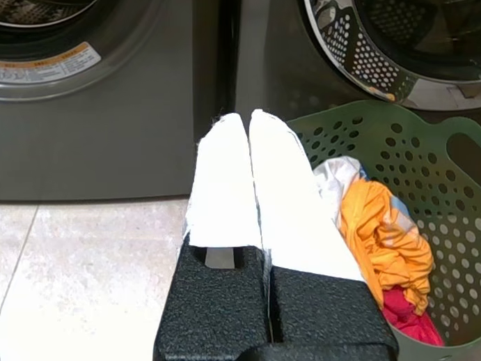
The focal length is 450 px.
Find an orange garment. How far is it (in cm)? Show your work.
Pixel: (389, 247)
Edges: (354, 180), (422, 312)
Apparent span = √((422 - 354)² + (312 - 180)²) = 148 px
Physical span ≈ 26.0 cm
Distance from the camera = focal length × physical span / apparent span = 450 × 26.0 / 148 = 79.1 cm
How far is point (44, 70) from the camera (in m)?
0.741
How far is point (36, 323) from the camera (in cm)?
75.7
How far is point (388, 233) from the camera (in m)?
0.722
